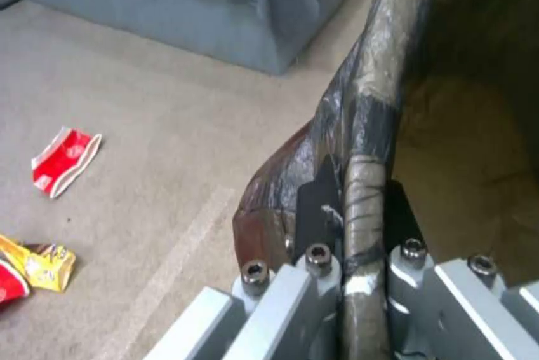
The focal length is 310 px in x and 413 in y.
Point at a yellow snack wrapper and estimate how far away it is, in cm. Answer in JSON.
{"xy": [45, 264], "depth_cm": 58.9}
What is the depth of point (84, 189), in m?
0.725
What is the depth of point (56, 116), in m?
0.906
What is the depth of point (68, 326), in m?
0.537
